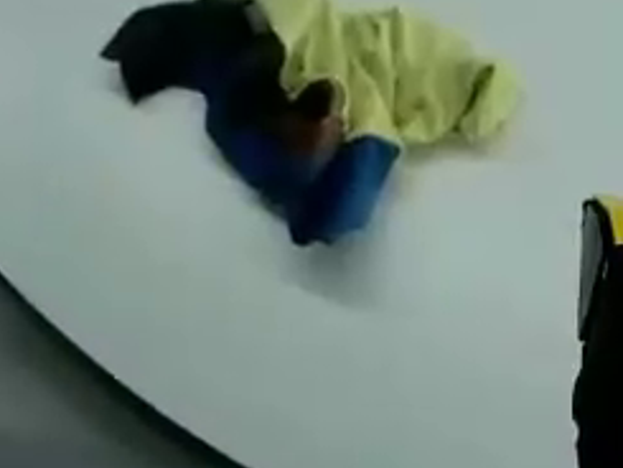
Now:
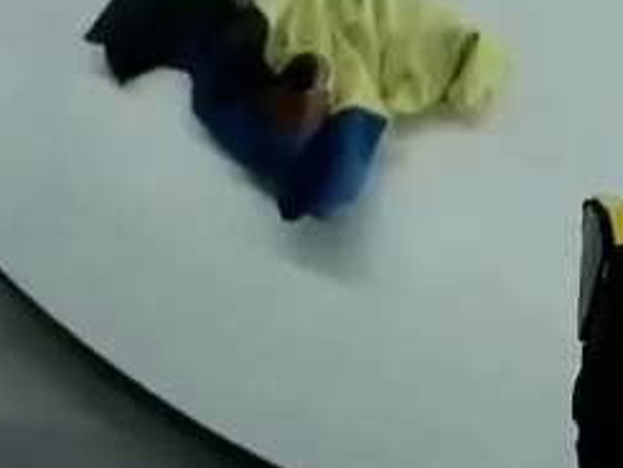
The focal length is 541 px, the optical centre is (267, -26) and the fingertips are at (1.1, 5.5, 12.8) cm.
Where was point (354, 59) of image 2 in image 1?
[370, 87]
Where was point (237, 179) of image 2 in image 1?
[249, 202]
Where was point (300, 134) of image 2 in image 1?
[314, 160]
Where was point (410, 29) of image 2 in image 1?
[425, 59]
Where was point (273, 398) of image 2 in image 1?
[276, 418]
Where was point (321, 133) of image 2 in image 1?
[335, 160]
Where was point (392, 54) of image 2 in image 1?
[407, 84]
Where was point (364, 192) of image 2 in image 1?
[374, 219]
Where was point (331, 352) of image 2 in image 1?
[336, 375]
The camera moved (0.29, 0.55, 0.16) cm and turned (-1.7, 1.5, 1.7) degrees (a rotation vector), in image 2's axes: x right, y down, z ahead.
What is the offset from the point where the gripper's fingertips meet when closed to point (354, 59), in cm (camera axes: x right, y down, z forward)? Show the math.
In image 1: (370, 87)
Lens distortion: small
Corrected for the turn = (370, 87) rotated by (1.7, -1.5, -1.7) degrees = (358, 67)
Shift in y = 67 − 59 = 8 px, too small to triangulate
Depth ≈ 35.1 cm
Right of the camera ≈ 5.8 cm
Down from the camera ≈ 5.6 cm
Offset = (right, down, depth) − fingertips = (5.8, 5.6, 35.1) − (1.1, 5.5, 12.8) = (4.7, 0.1, 22.3) cm
Between the fingers? no
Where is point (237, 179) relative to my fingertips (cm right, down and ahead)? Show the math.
In image 1: (249, 202)
Lens distortion: too large to triangulate
Depth ≈ 34.1 cm
Right of the camera ≈ -2.0 cm
Down from the camera ≈ 13.6 cm
Offset = (right, down, depth) − fingertips = (-2.0, 13.6, 34.1) − (1.1, 5.5, 12.8) = (-3.1, 8.1, 21.3) cm
Between the fingers? no
